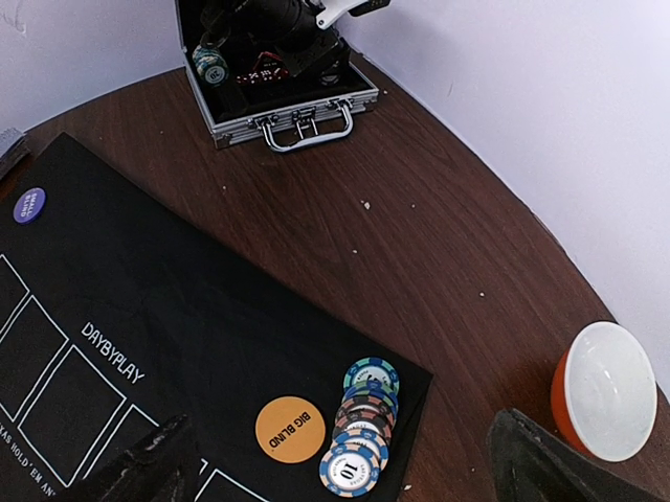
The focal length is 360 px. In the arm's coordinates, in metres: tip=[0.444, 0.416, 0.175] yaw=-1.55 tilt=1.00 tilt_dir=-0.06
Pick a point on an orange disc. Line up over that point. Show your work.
Orange disc: pixel (289, 424)
Where the gripper would land: (317, 450)
Error right in the image ~ -0.020 m
Error up in the image ~ 0.019 m
Image right, in the arm's axes = (cos(yaw), sin(yaw)) = (cos(-1.55), sin(-1.55)) = (0.021, -1.000)
Image up, in the arm's axes = (-sin(yaw), cos(yaw)) = (1.000, 0.021)
Move = error right * image right + error up * image up = -0.020 * (0.021, -1.000) + 0.019 * (1.000, 0.021) = (0.019, 0.020) m
Target = tip + move = (0.444, 0.416) + (0.019, 0.020) = (0.463, 0.436) m
Length of the move = sqrt(0.019**2 + 0.020**2) = 0.028 m
Lined up before moving (within 0.02 m)? 0.028 >= 0.02, so no
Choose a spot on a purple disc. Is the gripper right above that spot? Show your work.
Purple disc: pixel (34, 208)
Where the gripper would land: (317, 450)
Error right in the image ~ -0.318 m
Error up in the image ~ 0.193 m
Image right, in the arm's axes = (cos(yaw), sin(yaw)) = (cos(-1.55), sin(-1.55)) = (0.021, -1.000)
Image up, in the arm's axes = (-sin(yaw), cos(yaw)) = (1.000, 0.021)
Move = error right * image right + error up * image up = -0.318 * (0.021, -1.000) + 0.193 * (1.000, 0.021) = (0.186, 0.322) m
Target = tip + move = (0.444, 0.416) + (0.186, 0.322) = (0.630, 0.738) m
Length of the move = sqrt(0.186**2 + 0.322**2) = 0.372 m
Lined up (within 0.02 m)? 0.372 >= 0.02, so no
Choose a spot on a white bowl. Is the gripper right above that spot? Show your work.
White bowl: pixel (610, 382)
Where the gripper would land: (317, 450)
Error right in the image ~ 0.261 m
Error up in the image ~ 0.026 m
Image right, in the arm's axes = (cos(yaw), sin(yaw)) = (cos(-1.55), sin(-1.55)) = (0.021, -1.000)
Image up, in the arm's axes = (-sin(yaw), cos(yaw)) = (1.000, 0.021)
Move = error right * image right + error up * image up = 0.261 * (0.021, -1.000) + 0.026 * (1.000, 0.021) = (0.031, -0.260) m
Target = tip + move = (0.444, 0.416) + (0.031, -0.260) = (0.475, 0.156) m
Length of the move = sqrt(0.031**2 + (-0.260)**2) = 0.262 m
Lined up (within 0.02 m)? 0.262 >= 0.02, so no
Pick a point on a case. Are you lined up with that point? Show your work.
Case: pixel (241, 114)
Where the gripper would land: (317, 450)
Error right in the image ~ -0.092 m
Error up in the image ~ 0.311 m
Image right, in the arm's axes = (cos(yaw), sin(yaw)) = (cos(-1.55), sin(-1.55)) = (0.021, -1.000)
Image up, in the arm's axes = (-sin(yaw), cos(yaw)) = (1.000, 0.021)
Move = error right * image right + error up * image up = -0.092 * (0.021, -1.000) + 0.311 * (1.000, 0.021) = (0.309, 0.099) m
Target = tip + move = (0.444, 0.416) + (0.309, 0.099) = (0.753, 0.515) m
Length of the move = sqrt(0.309**2 + 0.099**2) = 0.324 m
Lined up (within 0.02 m)? 0.324 >= 0.02, so no
